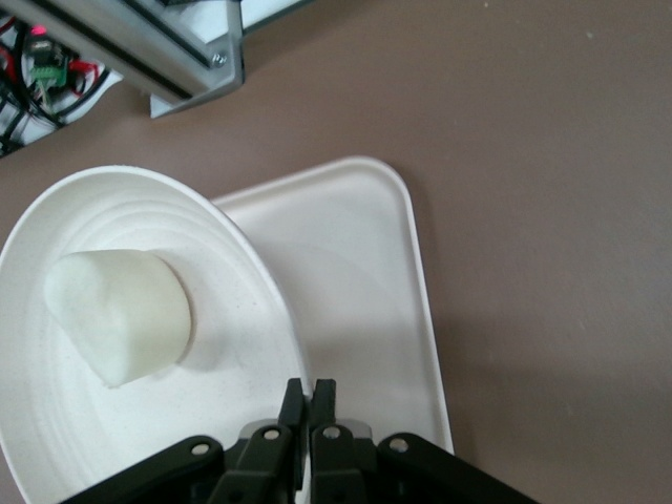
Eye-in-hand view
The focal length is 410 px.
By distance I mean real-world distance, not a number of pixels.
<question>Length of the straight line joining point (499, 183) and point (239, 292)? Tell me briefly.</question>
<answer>Around 5.4 inches, point to point.</answer>
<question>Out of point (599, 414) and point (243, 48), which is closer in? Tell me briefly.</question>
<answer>Point (599, 414), it seems.</answer>
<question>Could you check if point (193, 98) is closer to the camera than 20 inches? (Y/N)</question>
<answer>Y</answer>
